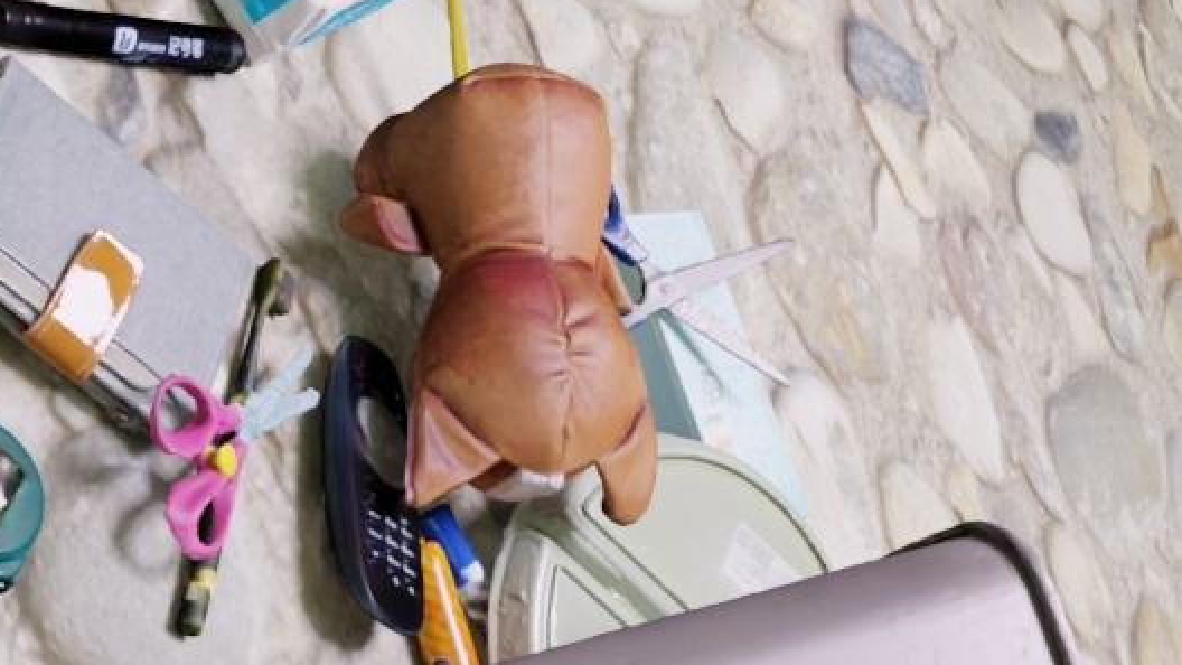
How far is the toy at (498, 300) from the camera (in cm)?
88.3
